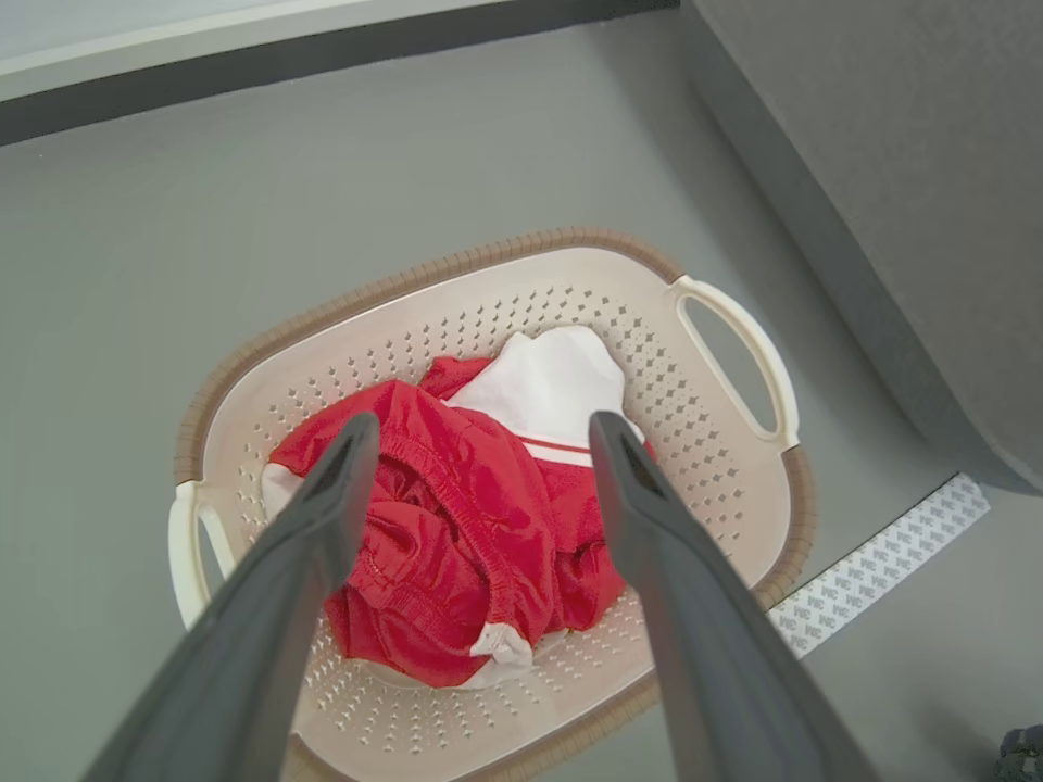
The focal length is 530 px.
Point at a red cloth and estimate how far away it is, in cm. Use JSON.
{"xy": [484, 546], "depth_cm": 30.8}
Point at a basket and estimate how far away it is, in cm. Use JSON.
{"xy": [382, 729], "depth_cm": 28.0}
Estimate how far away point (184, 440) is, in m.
0.243
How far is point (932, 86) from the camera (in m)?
0.327
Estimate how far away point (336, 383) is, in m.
0.334
